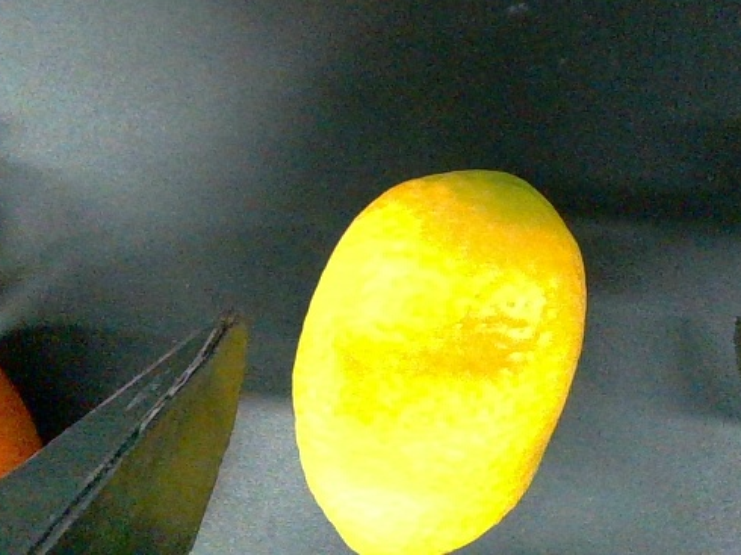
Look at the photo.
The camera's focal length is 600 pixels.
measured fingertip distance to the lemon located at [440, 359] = 9 millimeters
